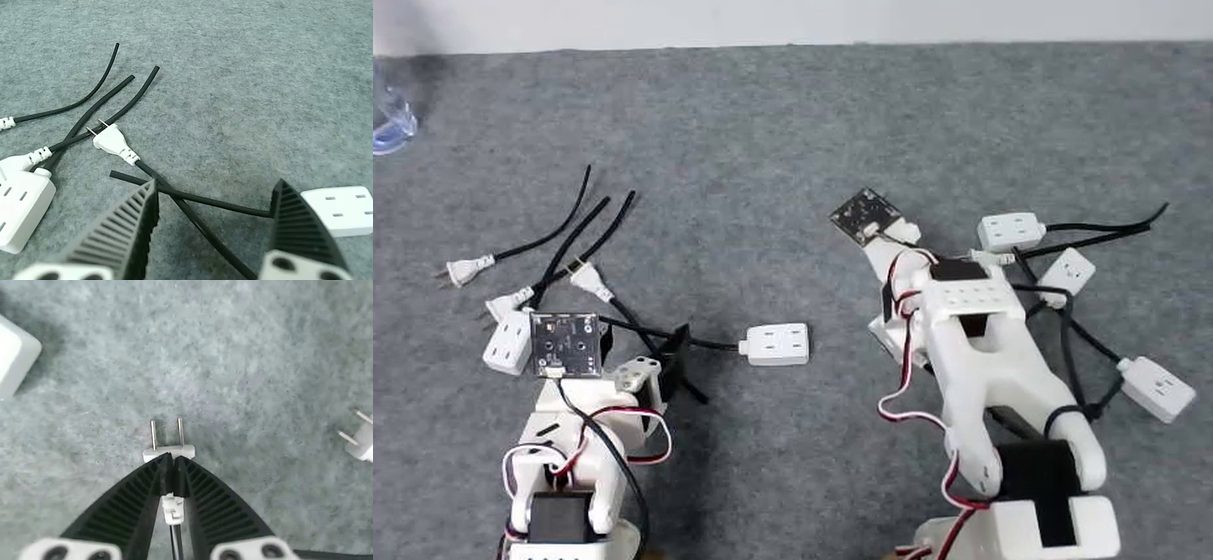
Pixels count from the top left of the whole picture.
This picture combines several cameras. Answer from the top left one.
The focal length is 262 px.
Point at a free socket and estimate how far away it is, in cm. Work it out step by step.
Location: (339, 210)
Opposite edges: (336, 188), (339, 237)
Apparent span = √((339 - 336)² + (237 - 188)²) = 49 px
True span ≈ 3.2 cm
Depth = focal length · true span / apparent span = 262 · 3.2 / 49 = 17.1 cm
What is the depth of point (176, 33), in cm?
32.8
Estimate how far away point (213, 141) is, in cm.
22.8
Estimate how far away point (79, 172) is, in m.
0.204
